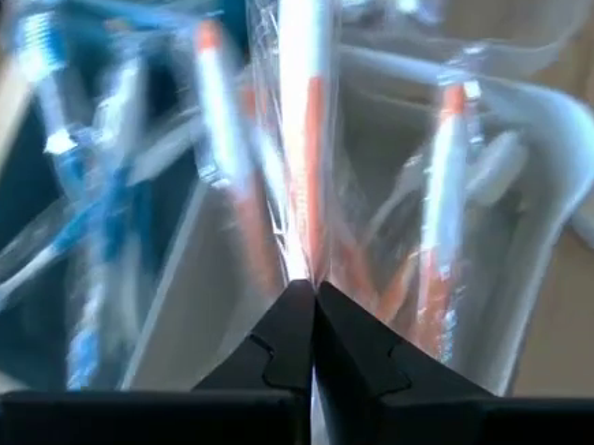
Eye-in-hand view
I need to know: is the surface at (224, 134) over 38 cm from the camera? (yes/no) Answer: No
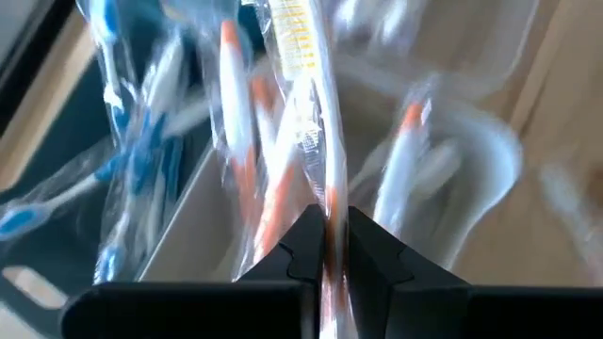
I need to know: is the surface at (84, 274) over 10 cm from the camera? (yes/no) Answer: Yes
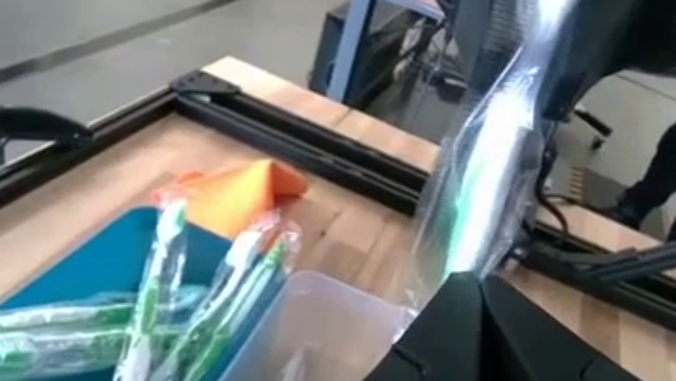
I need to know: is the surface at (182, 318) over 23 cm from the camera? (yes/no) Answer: Yes
